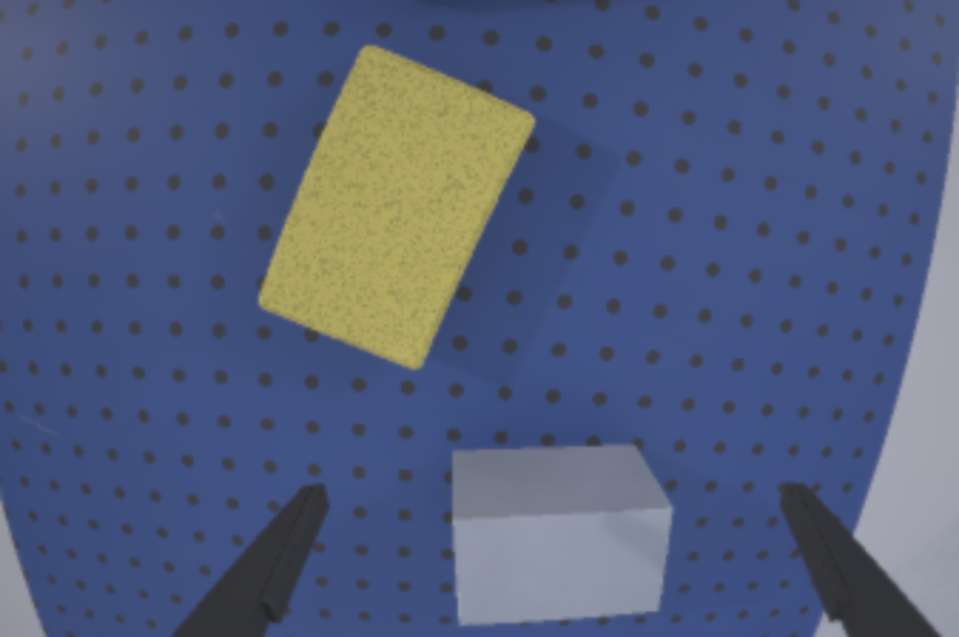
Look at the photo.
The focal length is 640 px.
Input: How far the fingers are from the sponge @ (394, 206)? Tell me briefly.
Output: Looks like 10.3 centimetres.
Input: What distance along the pointing axis separates the jaws from the block @ (556, 533)? Answer in a sentence.
Output: It's 4.9 centimetres.
Input: Give the straight-line distance between the spot at pixel (155, 32) and the tool tip. Tell me briefly.
Output: approx 20.1 centimetres
Input: If I want the fingers aimed exactly at the block @ (556, 533), how do I shift them without going forward? Reply in plain English.
Output: Needs 0.1 centimetres to the right and 5.2 centimetres down to point at the block @ (556, 533).
Input: What's the spacing between the jaw tips and the spot at pixel (24, 607)? Tell me briefly.
Output: 29.5 centimetres from the fingertips.
Input: Is the spot at pixel (35, 109) on the left or right of the gripper as seen in the photo? Tell me briefly.
Output: The spot at pixel (35, 109)? left.
Input: What forward distance along the tool axis separates the fingertips from the spot at pixel (35, 109)? Tell me briefly.
Output: 9.2 centimetres more.
